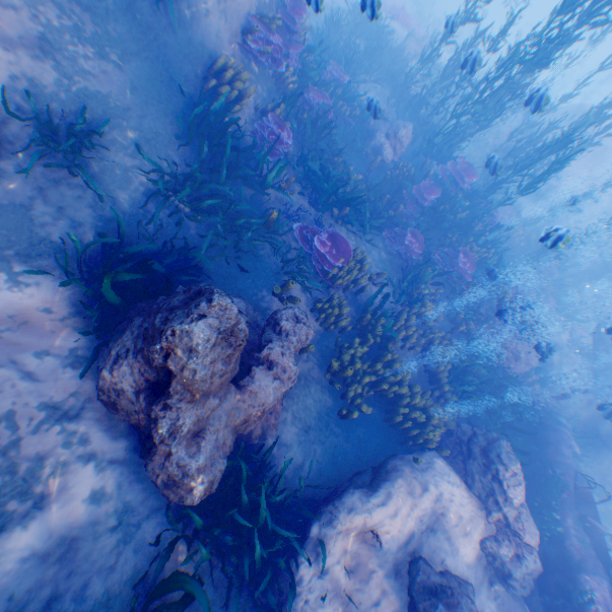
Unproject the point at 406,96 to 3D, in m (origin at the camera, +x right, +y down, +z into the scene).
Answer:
(4.71, -9.82, 15.43)

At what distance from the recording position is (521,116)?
26.6 meters

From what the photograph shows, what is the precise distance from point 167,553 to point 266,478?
1.55m

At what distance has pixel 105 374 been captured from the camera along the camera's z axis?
4.07 meters

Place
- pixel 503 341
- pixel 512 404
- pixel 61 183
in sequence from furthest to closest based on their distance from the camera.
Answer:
pixel 503 341, pixel 512 404, pixel 61 183

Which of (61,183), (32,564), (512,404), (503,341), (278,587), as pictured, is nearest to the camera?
(32,564)

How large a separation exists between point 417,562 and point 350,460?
6.23 feet

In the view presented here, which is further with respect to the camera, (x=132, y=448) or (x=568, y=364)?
(x=568, y=364)

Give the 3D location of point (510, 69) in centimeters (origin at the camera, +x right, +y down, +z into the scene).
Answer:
(645, -748, 1046)

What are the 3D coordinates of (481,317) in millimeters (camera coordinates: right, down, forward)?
(5852, 378, 10938)

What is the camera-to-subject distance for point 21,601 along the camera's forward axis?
10.1ft

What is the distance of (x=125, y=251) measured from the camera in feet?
16.7

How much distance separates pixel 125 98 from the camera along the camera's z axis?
6.25 metres

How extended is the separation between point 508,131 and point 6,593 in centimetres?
2801

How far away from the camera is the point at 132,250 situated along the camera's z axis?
510 centimetres

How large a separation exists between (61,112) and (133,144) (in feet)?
3.76

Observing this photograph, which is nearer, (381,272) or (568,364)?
(381,272)

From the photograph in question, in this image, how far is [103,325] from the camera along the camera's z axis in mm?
4820

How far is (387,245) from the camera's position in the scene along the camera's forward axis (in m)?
10.5

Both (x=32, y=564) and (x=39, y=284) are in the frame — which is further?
(x=39, y=284)

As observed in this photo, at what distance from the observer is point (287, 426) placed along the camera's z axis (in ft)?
20.0

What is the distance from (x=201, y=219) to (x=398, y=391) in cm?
566

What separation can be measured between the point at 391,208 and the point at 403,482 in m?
8.64
